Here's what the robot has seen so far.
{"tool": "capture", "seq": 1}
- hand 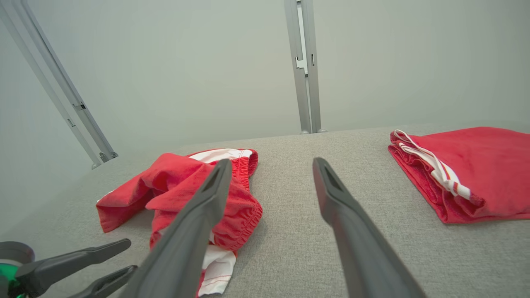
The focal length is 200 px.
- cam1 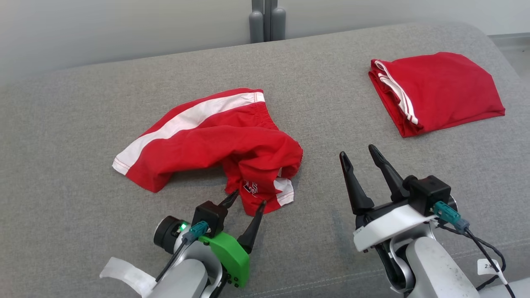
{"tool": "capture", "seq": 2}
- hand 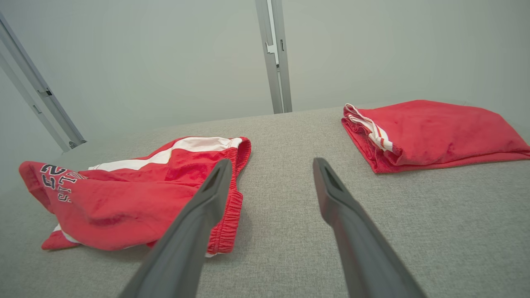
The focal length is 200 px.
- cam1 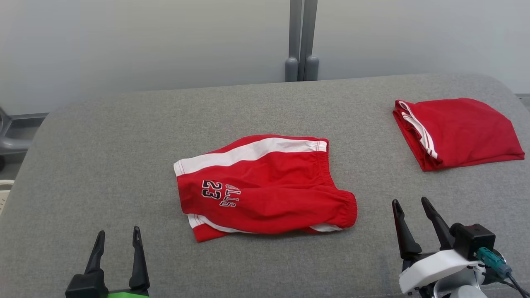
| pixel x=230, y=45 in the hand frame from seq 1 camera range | 26.8 in. |
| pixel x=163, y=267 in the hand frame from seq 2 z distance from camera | 2.2 in. |
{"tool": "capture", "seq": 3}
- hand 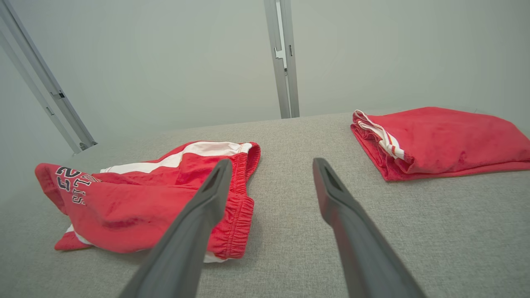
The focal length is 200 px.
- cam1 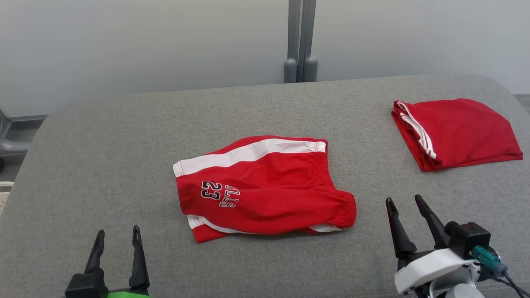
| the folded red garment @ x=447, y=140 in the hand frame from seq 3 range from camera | 10.5 in. |
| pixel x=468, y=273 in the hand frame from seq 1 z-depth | 6.6 in. |
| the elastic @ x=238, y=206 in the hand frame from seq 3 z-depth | 7.9 in. |
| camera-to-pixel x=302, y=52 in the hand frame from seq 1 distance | 25.6 in. |
